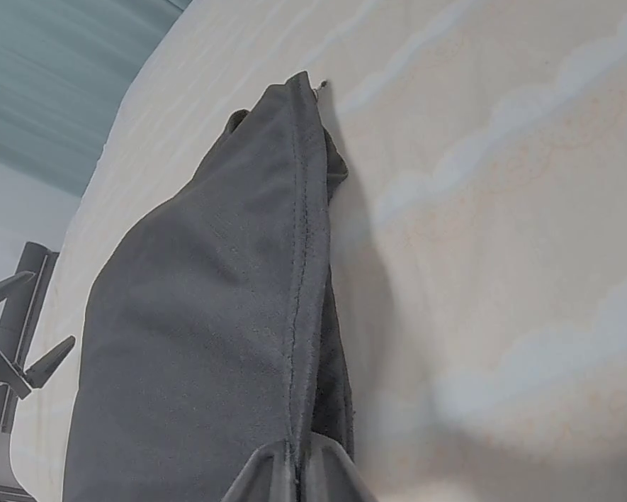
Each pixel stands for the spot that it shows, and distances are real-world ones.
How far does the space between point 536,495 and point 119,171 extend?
71.6 centimetres

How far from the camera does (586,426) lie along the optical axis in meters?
0.070

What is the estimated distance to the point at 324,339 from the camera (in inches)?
5.00

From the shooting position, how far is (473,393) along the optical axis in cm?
9.4

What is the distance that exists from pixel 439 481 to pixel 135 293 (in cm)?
20.7

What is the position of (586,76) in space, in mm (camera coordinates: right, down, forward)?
(92, -57, 100)

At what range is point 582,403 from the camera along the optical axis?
0.240ft

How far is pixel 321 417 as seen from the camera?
114 millimetres

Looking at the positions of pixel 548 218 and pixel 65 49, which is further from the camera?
pixel 65 49

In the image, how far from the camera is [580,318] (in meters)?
0.081

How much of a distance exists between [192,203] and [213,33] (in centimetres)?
42.7

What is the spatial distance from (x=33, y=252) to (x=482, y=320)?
2.628 m

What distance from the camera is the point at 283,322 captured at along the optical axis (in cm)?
13.3

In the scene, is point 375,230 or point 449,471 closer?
point 449,471

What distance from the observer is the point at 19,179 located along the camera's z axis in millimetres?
1998

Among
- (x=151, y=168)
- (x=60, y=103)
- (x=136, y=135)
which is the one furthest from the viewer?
(x=60, y=103)

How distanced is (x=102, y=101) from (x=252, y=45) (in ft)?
5.807

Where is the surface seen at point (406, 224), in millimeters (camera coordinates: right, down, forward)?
(34, -10, 134)

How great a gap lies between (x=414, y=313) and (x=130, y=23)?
177.7 cm

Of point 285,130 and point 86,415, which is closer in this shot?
point 285,130

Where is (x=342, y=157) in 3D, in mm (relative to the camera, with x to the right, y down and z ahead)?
(14, -45, 173)

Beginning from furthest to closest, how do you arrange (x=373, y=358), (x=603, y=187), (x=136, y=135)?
(x=136, y=135) → (x=373, y=358) → (x=603, y=187)

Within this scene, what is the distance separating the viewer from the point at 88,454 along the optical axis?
20.9 cm
